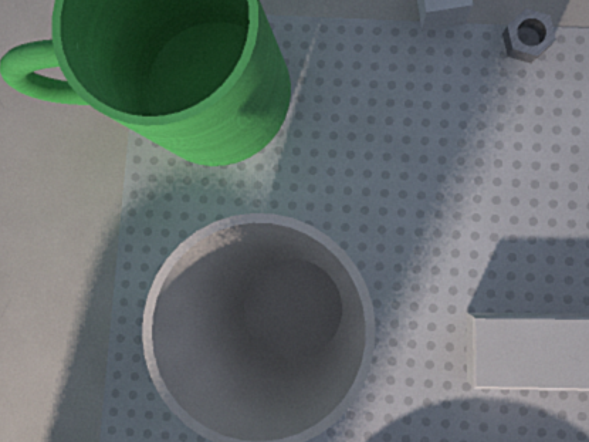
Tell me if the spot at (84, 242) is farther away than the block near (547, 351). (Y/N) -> Y
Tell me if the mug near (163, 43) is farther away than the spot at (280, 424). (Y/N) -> Y
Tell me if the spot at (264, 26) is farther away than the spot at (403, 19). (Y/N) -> N
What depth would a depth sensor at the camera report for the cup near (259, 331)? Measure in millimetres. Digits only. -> 265
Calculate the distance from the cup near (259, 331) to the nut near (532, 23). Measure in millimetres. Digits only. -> 187
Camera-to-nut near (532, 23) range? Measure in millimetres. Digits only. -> 258
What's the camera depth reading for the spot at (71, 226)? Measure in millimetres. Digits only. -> 284
